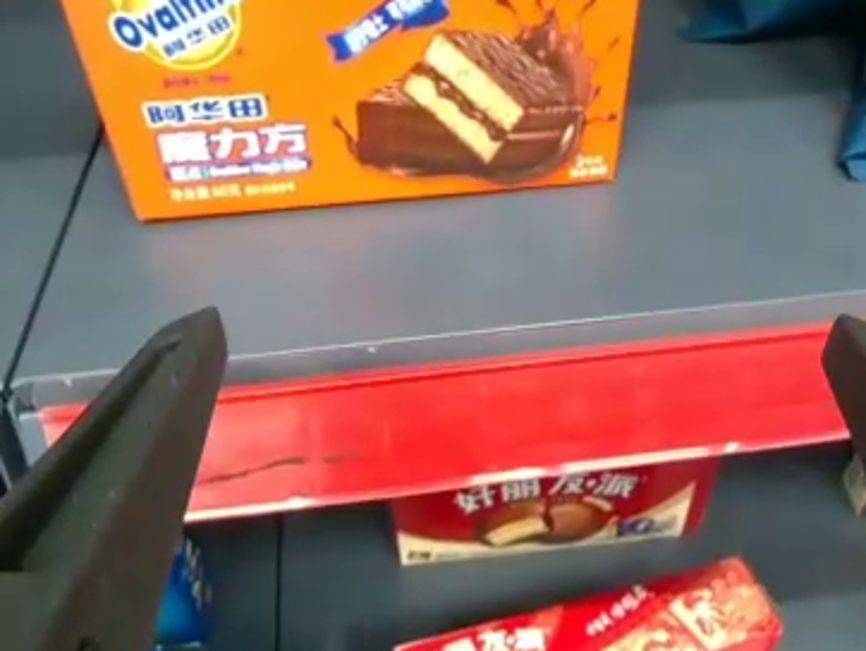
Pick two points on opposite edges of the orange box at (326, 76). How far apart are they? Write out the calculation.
Actual span ≈ 18.4 cm
Endpoints: (87, 76), (630, 76)
Span in pixels = 630 - 87 = 543 px
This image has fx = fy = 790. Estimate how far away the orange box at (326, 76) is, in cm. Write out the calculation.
Distance = focal length × actual span / span in pixels = 790 × 18.4 / 543 = 26.8 cm
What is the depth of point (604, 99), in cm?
29.3
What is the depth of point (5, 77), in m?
0.37
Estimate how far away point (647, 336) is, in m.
0.25
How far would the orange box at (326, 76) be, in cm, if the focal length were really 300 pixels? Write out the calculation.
Distance = focal length × actual span / span in pixels = 300 × 18.4 / 543 = 10.2 cm
